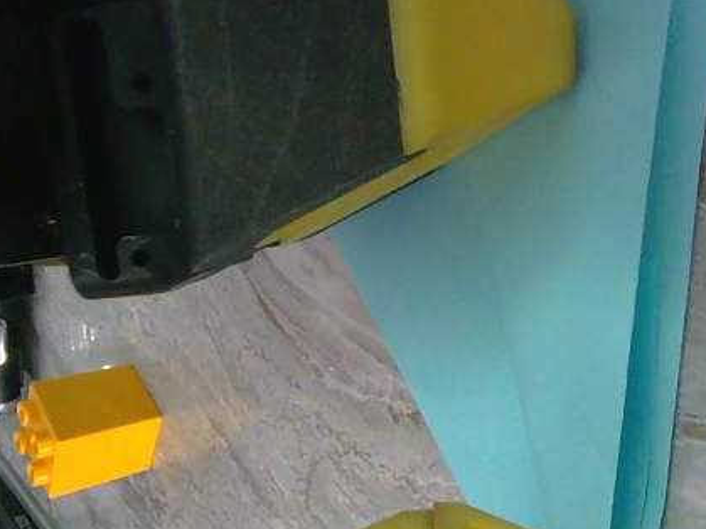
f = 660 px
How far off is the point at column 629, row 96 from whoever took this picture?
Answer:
4.3 inches
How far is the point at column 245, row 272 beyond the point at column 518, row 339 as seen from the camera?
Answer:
3.1 inches
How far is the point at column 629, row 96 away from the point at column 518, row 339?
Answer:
2.0 inches
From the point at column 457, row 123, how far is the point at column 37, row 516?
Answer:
16.8 inches
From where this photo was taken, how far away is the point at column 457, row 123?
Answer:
3.7 inches
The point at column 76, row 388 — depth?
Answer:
10.3 inches
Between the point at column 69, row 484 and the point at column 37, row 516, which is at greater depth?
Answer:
The point at column 37, row 516
